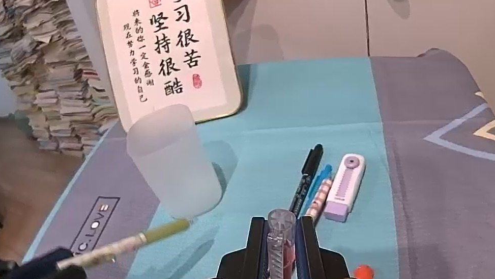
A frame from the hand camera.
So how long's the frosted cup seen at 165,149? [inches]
roughly 4.5 in
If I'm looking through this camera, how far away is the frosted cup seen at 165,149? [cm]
roughly 25.4 cm
